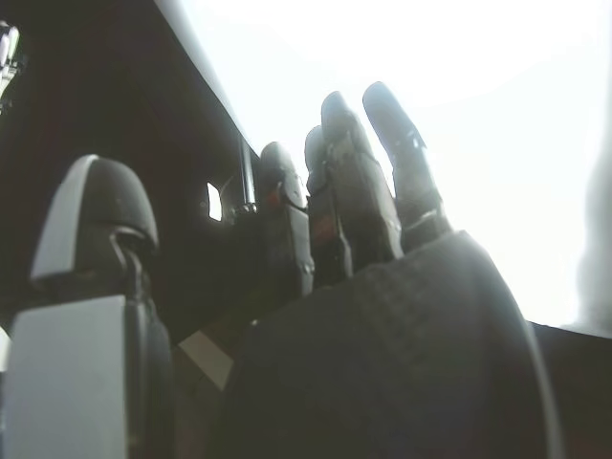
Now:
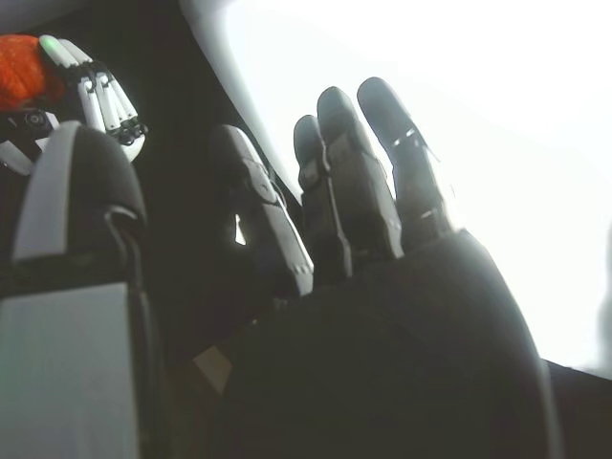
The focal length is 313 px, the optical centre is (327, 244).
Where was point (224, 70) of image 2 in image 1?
[187, 36]
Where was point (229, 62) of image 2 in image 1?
[193, 27]
